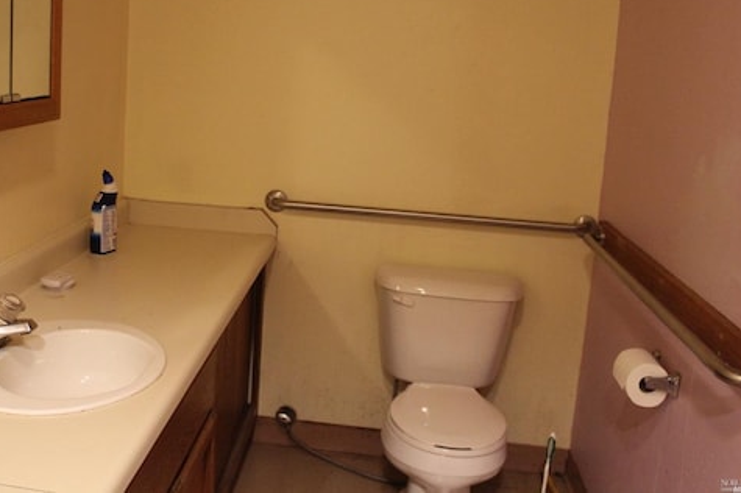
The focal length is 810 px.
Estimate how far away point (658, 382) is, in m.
1.83
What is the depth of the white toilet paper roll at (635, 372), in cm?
185.0
